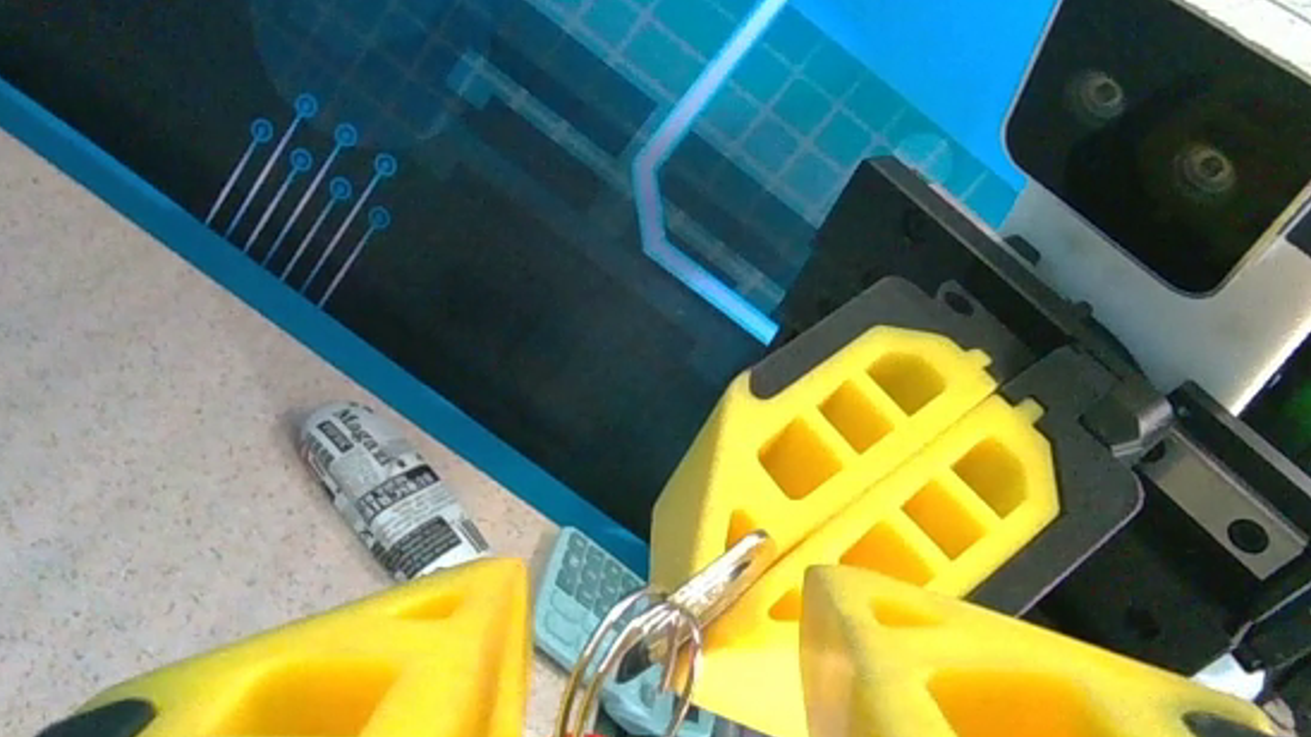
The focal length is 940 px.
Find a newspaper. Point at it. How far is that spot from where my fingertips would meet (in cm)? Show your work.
Where the fingertips would meet: at (663, 611), depth ~ 9.3 cm
Newspaper: at (381, 484), depth ~ 58.1 cm
Forward = object depth - fingertip depth = 58.1 - 9.3 = 48.8 cm
Right of the fingertips ~ -16.9 cm
Down from the fingertips ~ 10.0 cm
Straight-line distance = sqrt(forward**2 + right**2 + down**2) = sqrt(48.8**2 + (-16.9)**2 + 10.0**2) = 52.6 cm
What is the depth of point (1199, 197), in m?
0.13
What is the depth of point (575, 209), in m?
0.70
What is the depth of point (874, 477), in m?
0.14
